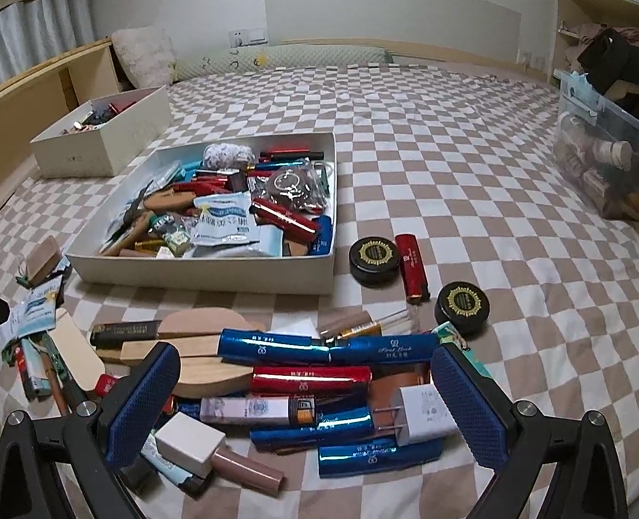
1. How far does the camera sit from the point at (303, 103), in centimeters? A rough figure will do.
65 centimeters
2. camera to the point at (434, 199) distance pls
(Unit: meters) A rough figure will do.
0.36 meters
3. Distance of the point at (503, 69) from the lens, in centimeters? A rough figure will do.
98 centimeters
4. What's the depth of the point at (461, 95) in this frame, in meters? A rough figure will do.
0.71 meters
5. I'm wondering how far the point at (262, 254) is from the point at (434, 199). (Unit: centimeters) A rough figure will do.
24 centimeters
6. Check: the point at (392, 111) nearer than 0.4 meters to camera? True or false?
false
